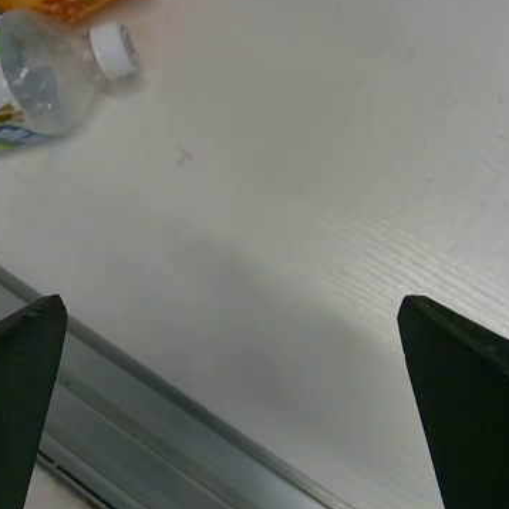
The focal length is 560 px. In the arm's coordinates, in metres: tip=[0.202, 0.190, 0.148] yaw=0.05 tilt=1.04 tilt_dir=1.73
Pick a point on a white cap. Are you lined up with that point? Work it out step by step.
White cap: at (111, 40)
Going straight down, the gripper lands at: (291, 318)
Error right in the image ≈ -0.087 m
Error up in the image ≈ 0.147 m
Image right, in the arm's axes = (cos(yaw), sin(yaw)) = (cos(0.05), sin(0.05)) = (0.999, 0.050)
Image up, in the arm's axes = (-sin(yaw), cos(yaw)) = (-0.050, 0.999)
Move = error right × image right + error up × image up = -0.087 × (0.999, 0.050) + 0.147 × (-0.050, 0.999) = (-0.094, 0.143) m
Target = tip + move = (0.202, 0.190) + (-0.094, 0.143) = (0.108, 0.333) m
Distance to move = √((-0.094)² + 0.143²) = 0.171 m
Lined up (within 0.02 m)? 0.171 ≥ 0.02, so no
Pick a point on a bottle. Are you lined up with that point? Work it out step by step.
Bottle: at (0, 83)
Going straight down, the gripper lands at: (291, 318)
Error right in the image ≈ -0.139 m
Error up in the image ≈ 0.120 m
Image right, in the arm's axes = (cos(yaw), sin(yaw)) = (cos(0.05), sin(0.05)) = (0.999, 0.050)
Image up, in the arm's axes = (-sin(yaw), cos(yaw)) = (-0.050, 0.999)
Move = error right × image right + error up × image up = -0.139 × (0.999, 0.050) + 0.120 × (-0.050, 0.999) = (-0.145, 0.113) m
Target = tip + move = (0.202, 0.190) + (-0.145, 0.113) = (0.057, 0.303) m
Distance to move = √((-0.145)² + 0.113²) = 0.184 m
Lined up (within 0.02 m)? 0.184 ≥ 0.02, so no
